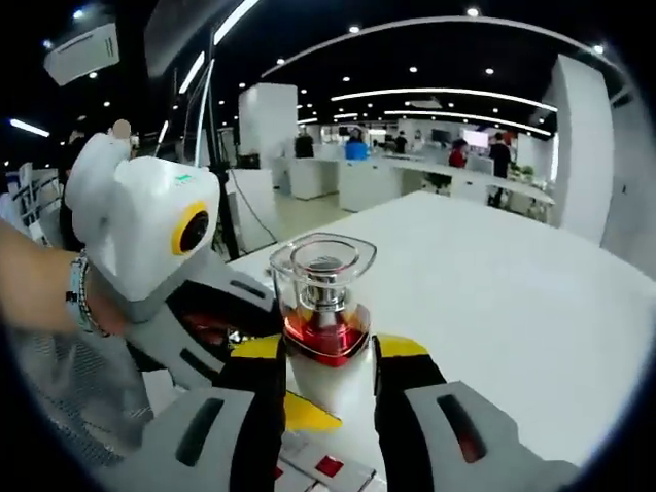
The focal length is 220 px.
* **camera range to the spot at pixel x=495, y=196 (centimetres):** 289.1
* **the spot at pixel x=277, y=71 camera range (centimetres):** 332.8
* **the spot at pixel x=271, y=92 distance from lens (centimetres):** 352.9
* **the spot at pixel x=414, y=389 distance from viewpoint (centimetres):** 5.7
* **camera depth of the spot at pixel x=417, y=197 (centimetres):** 88.2
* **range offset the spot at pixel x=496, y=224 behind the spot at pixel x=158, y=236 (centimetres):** 50.8
